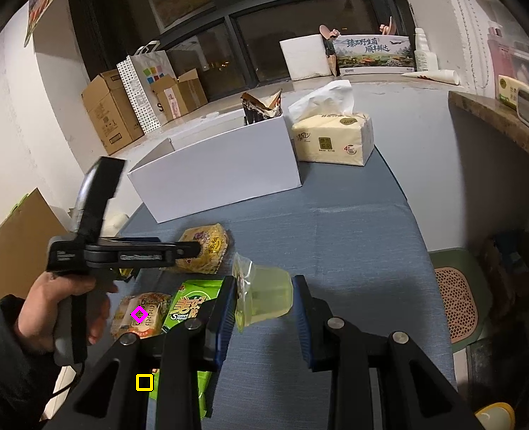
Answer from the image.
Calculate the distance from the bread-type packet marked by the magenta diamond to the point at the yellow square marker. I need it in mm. 196 mm
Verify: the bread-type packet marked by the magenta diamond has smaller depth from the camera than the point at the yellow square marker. No
